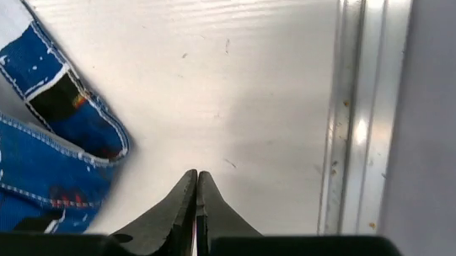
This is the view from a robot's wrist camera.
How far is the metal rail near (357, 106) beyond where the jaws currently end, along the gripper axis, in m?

0.039

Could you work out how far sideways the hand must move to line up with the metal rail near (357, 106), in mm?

right 81

